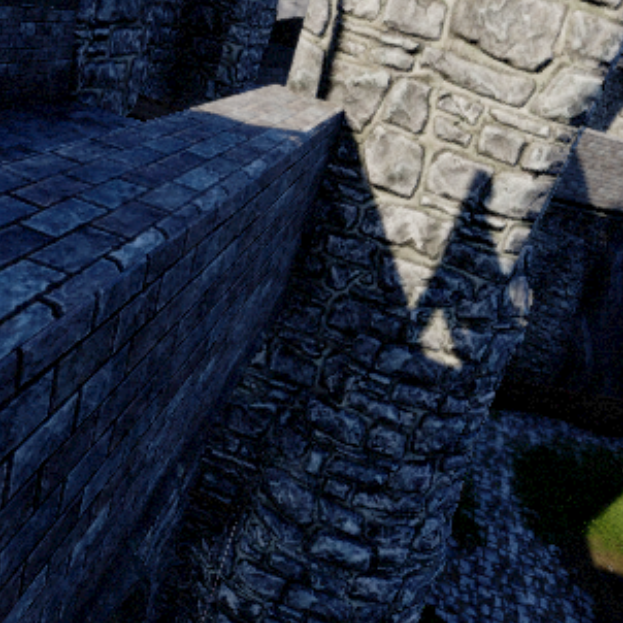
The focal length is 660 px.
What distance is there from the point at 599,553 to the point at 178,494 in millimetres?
15750

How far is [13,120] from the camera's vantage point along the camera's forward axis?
7.21 metres

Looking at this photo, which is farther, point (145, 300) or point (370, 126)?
point (370, 126)

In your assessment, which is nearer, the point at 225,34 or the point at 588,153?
the point at 225,34

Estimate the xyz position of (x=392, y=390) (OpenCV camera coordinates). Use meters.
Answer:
(1.11, 1.12, 9.35)

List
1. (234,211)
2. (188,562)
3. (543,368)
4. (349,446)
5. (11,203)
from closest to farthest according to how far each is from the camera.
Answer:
(11,203), (234,211), (349,446), (188,562), (543,368)

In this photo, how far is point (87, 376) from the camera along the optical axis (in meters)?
2.58

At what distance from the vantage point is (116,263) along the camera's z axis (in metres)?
2.57

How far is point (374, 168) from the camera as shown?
332 inches

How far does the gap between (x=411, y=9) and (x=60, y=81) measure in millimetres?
4492

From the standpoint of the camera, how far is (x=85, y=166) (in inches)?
136

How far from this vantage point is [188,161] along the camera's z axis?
13.4 feet

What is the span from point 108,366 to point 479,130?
6.45 meters

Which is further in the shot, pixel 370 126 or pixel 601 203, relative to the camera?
pixel 601 203

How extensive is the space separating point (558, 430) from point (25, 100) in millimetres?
23514

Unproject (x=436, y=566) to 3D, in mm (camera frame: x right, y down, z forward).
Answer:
(1959, 4084, 10706)

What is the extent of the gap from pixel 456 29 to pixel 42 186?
608 centimetres

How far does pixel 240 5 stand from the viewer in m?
15.3

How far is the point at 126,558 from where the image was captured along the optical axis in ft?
14.5

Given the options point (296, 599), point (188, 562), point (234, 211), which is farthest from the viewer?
point (188, 562)

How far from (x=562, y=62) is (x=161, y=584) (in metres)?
10.1

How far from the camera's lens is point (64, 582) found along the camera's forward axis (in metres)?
3.34

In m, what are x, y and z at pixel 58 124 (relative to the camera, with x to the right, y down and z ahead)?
(-2.99, -2.19, 7.59)
